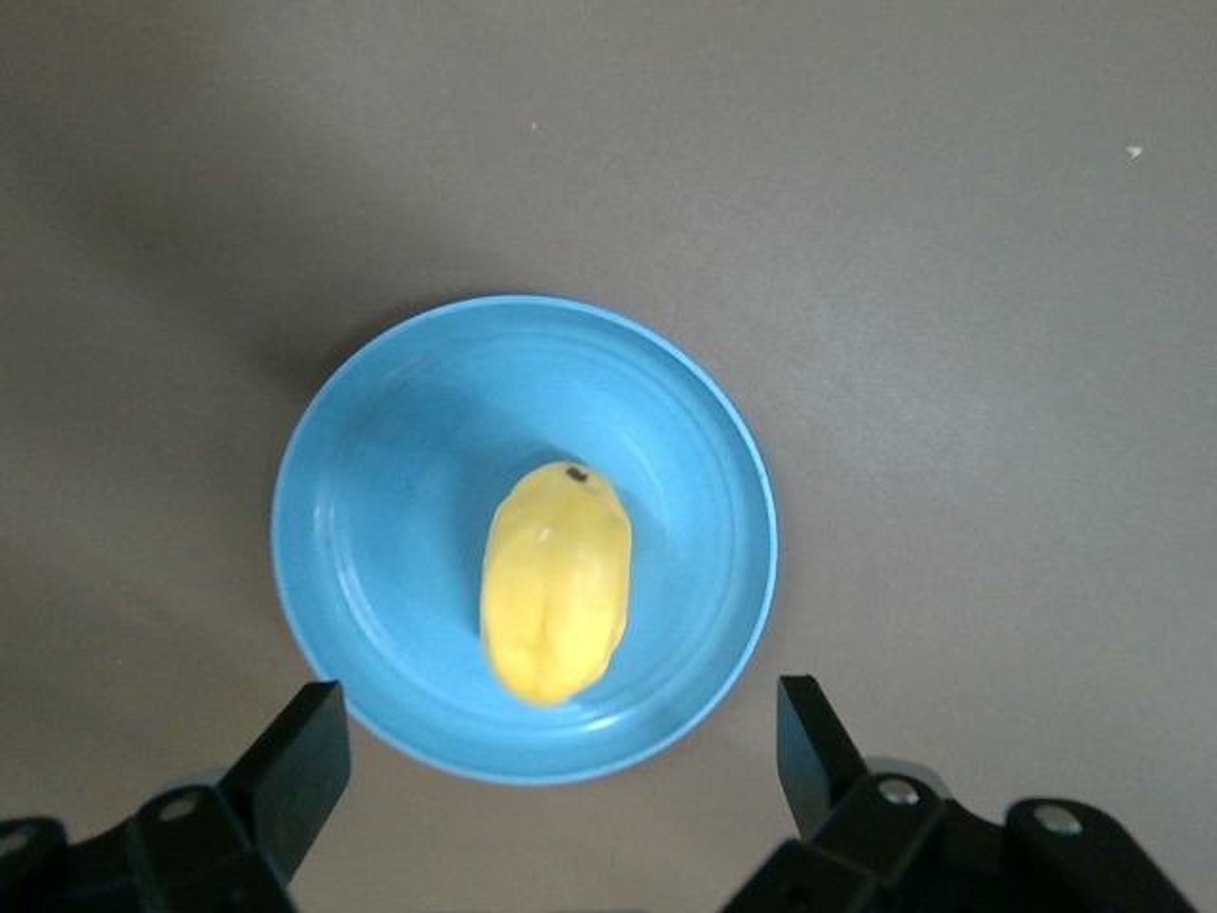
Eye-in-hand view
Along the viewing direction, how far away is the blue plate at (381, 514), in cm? It's roughly 29.7 centimeters from the lens.
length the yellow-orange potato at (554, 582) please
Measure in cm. Estimated 8.7 centimeters.
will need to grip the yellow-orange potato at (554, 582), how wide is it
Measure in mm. Around 50 millimeters across.
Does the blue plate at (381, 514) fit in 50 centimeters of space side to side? Yep.
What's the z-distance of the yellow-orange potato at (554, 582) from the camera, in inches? Approximately 9.6 inches.
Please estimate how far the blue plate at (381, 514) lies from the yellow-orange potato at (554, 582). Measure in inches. My estimate is 3.7 inches.
